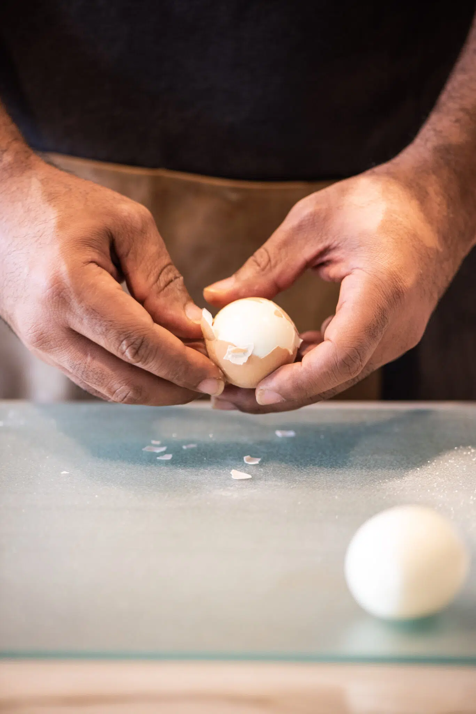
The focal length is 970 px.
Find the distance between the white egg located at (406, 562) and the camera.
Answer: 0.362 m.
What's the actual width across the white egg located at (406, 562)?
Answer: Something like 0.042 m.
